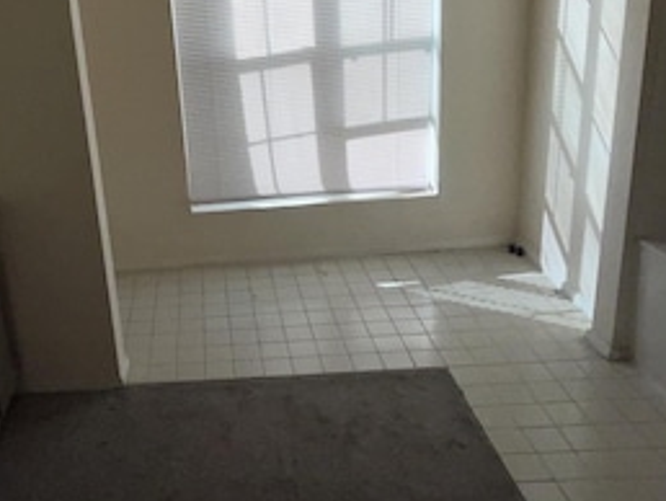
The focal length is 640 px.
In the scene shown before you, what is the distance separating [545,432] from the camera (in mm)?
2419

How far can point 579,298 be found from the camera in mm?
3077

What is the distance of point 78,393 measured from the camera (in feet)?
7.86

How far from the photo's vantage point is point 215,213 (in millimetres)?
3215

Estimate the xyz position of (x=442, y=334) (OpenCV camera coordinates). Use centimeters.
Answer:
(39, 31, 290)

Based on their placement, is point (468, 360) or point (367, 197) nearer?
point (468, 360)

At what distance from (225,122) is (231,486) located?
166 cm

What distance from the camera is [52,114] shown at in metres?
1.93

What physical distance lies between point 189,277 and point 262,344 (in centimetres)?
69

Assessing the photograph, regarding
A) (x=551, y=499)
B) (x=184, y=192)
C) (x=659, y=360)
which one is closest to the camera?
(x=551, y=499)

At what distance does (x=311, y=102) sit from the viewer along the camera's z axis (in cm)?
311

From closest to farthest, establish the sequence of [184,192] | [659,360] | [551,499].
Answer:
[551,499], [659,360], [184,192]

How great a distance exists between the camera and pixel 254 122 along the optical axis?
308 centimetres

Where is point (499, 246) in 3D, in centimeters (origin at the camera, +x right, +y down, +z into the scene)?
(76, -6, 359)

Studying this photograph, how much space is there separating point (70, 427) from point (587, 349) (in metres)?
1.93

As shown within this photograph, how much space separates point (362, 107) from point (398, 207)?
55cm

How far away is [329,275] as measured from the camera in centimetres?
331

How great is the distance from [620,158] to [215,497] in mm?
1751

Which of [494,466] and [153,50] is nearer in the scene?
[494,466]

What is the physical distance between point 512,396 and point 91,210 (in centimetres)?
160

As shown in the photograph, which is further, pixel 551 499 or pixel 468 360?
pixel 468 360

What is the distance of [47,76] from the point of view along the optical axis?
1.88 m

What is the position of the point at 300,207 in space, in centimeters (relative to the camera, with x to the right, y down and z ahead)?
(-20, -23, 330)
